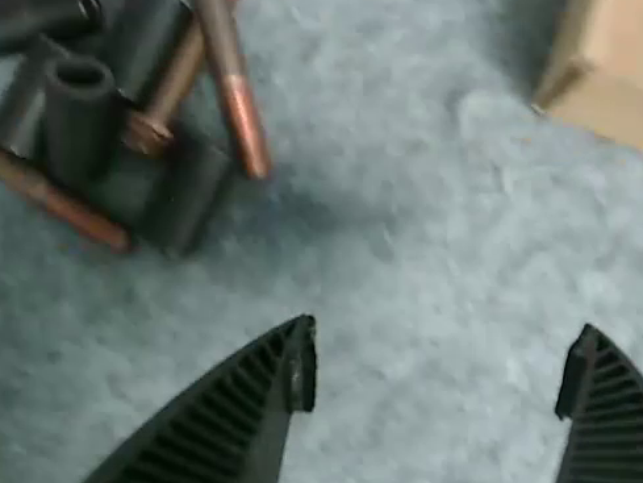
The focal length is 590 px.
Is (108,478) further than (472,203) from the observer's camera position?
No

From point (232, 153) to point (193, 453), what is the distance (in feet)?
0.373

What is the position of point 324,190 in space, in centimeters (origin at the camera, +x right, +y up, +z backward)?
(0.1, 1.6, -18.3)

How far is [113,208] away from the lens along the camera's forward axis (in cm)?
18.7

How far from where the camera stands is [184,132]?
185mm

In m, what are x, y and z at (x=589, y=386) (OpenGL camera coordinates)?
(0.046, -0.025, -0.101)

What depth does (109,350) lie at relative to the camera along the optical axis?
0.608 ft

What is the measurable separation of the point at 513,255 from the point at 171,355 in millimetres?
108

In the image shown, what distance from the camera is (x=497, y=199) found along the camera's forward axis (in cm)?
17.9

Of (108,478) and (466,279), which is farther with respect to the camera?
(466,279)

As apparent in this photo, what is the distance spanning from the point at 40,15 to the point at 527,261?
0.533 ft

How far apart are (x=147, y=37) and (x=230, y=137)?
37 mm

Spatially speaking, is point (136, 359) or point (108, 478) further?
point (136, 359)

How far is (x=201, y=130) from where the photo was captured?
188 millimetres

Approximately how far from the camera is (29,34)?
18.1 cm

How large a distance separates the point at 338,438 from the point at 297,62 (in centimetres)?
11.6

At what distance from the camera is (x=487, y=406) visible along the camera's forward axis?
0.578ft

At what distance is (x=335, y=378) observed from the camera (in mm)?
180

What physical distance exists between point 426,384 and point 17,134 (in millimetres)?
140

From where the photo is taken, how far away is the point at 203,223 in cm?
17.8

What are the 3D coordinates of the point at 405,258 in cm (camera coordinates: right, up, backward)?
(2.6, -0.5, -18.0)
